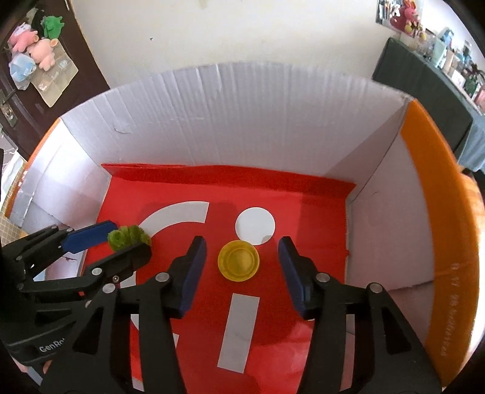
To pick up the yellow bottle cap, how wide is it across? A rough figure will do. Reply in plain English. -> The yellow bottle cap has a width of 3 cm.
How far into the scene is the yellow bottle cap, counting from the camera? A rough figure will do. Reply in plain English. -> The estimated depth of the yellow bottle cap from the camera is 13 cm.
